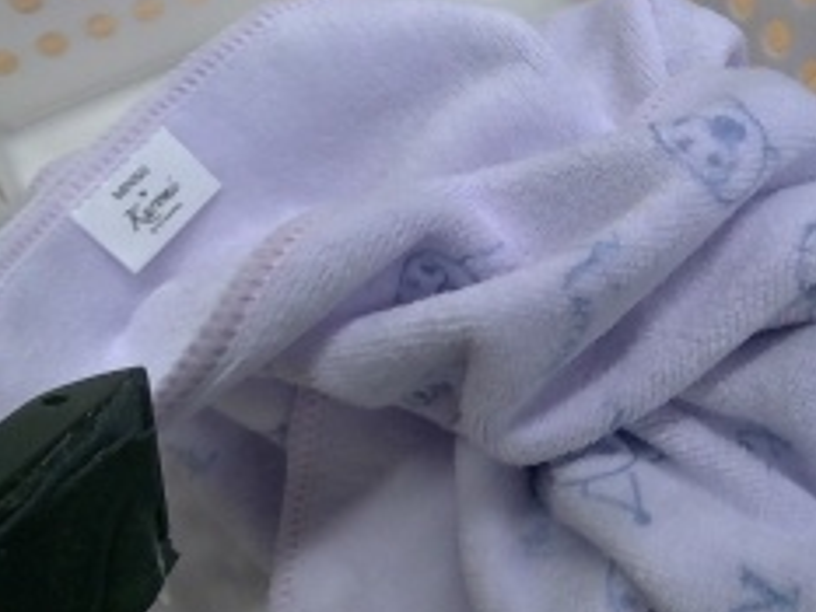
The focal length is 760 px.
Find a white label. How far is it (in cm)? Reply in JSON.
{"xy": [155, 190], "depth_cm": 16.5}
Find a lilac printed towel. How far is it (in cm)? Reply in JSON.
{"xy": [548, 323], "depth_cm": 11.7}
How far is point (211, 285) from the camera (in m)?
0.128
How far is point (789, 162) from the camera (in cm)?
12.6
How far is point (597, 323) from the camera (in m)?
0.120
